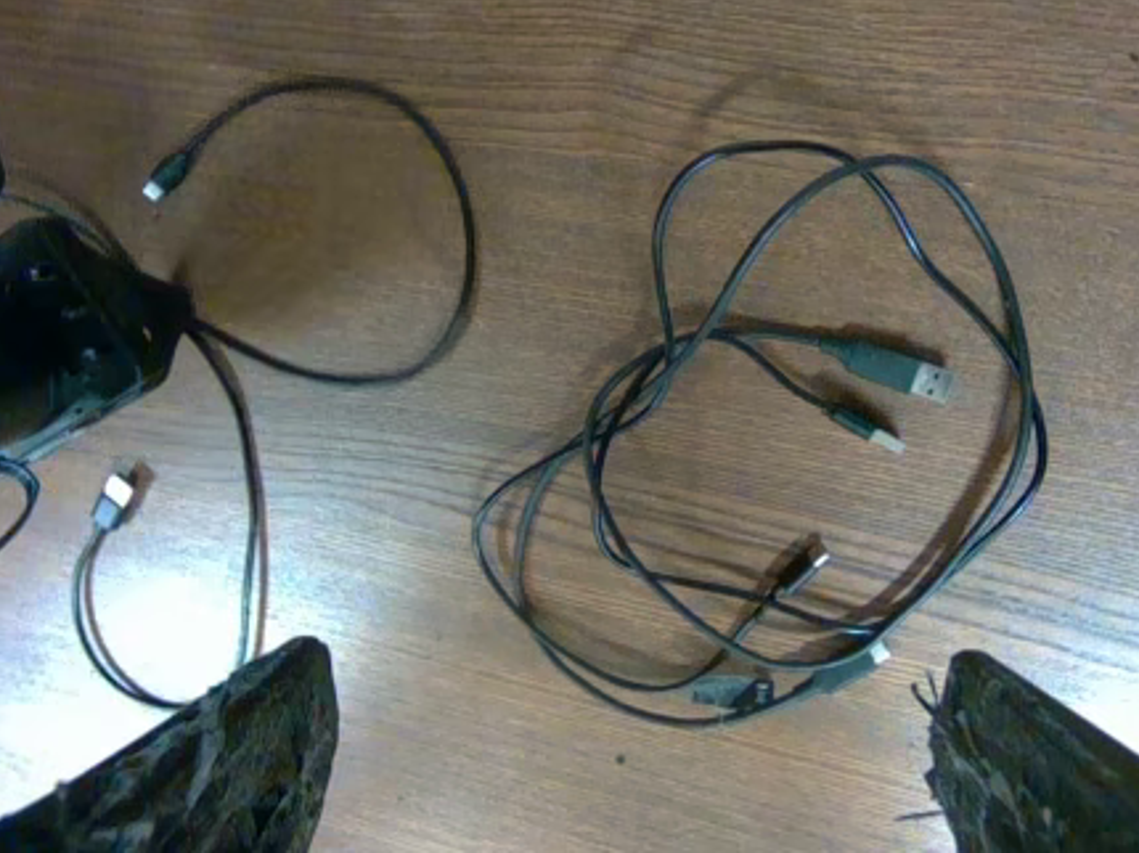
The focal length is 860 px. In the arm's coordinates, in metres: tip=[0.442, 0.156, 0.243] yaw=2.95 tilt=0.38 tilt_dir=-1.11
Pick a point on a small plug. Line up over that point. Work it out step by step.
Small plug: at (854, 419)
Going straight down, the gripper lands at: (795, 385)
Error right in the picture ~ 0.022 m
Error up in the picture ~ -0.011 m
Picture right, in the arm's axes = (cos(yaw), sin(yaw)) = (cos(2.95), sin(2.95)) = (-0.982, 0.190)
Picture up, in the arm's axes = (-sin(yaw), cos(yaw)) = (-0.190, -0.982)
Move = error right * picture right + error up * picture up = 0.022 * (-0.982, 0.190) + (-0.011) * (-0.190, -0.982) = (-0.020, 0.015) m
Target = tip + move = (0.442, 0.156) + (-0.020, 0.015) = (0.422, 0.171) m
Length of the move = sqrt((-0.020)**2 + 0.015**2) = 0.025 m
Lined up already (within 0.02 m)? 0.025 >= 0.02, so no
